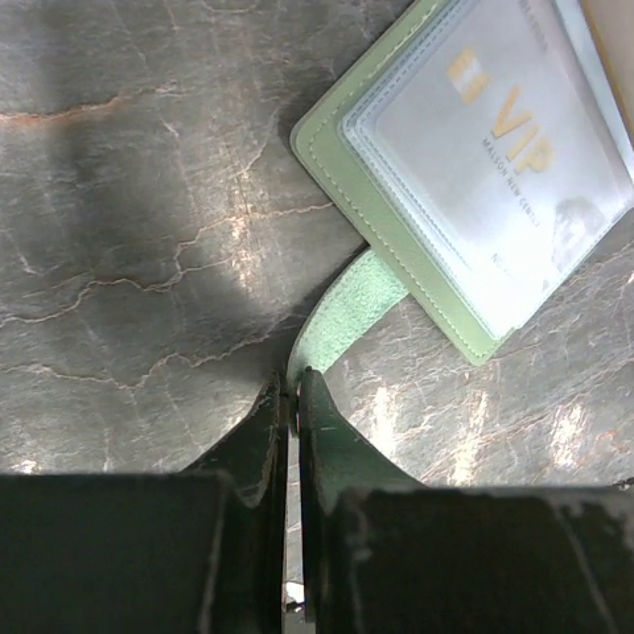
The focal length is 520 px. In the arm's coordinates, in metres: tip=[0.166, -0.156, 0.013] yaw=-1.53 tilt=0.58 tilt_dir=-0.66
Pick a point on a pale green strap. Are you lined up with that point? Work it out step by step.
Pale green strap: at (363, 293)
Spot straight below the gripper: (286, 375)
Error right in the image ≈ 0.023 m
Error up in the image ≈ 0.023 m
Image right, in the arm's axes = (cos(yaw), sin(yaw)) = (cos(-1.53), sin(-1.53)) = (0.041, -0.999)
Image up, in the arm's axes = (-sin(yaw), cos(yaw)) = (0.999, 0.041)
Move = error right · image right + error up · image up = 0.023 · (0.041, -0.999) + 0.023 · (0.999, 0.041) = (0.024, -0.022) m
New position = tip + move = (0.166, -0.156) + (0.024, -0.022) = (0.190, -0.178) m
Length of the move = √(0.024² + (-0.022)²) = 0.033 m
Lined up (within 0.02 m)? 0.033 ≥ 0.02, so no
